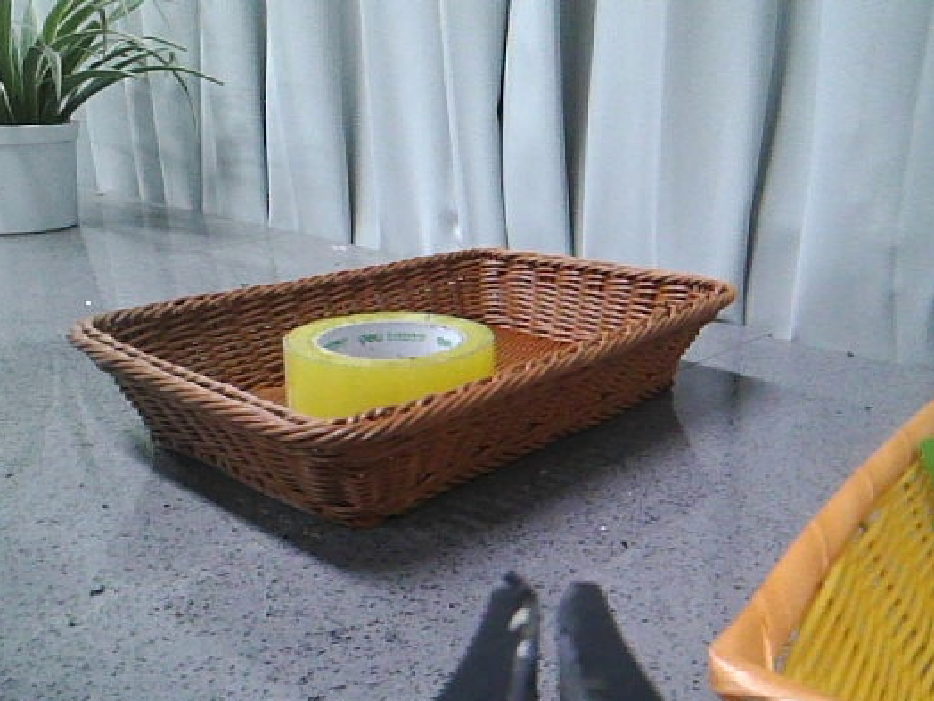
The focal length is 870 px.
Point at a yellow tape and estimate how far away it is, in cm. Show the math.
Location: (350, 364)
Opposite edges: (286, 371), (492, 352)
Size in pixels = √((492 - 286)² + (371 - 352)²) = 207 px
Actual size ≈ 10.3 cm
Distance from the camera = focal length × actual size / size in pixels = 870 × 10.3 / 207 = 43.3 cm
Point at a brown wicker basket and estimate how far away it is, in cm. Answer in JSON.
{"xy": [375, 459], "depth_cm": 35.8}
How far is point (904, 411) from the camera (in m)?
0.550
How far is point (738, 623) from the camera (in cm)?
22.1
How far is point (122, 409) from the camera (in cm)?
54.0
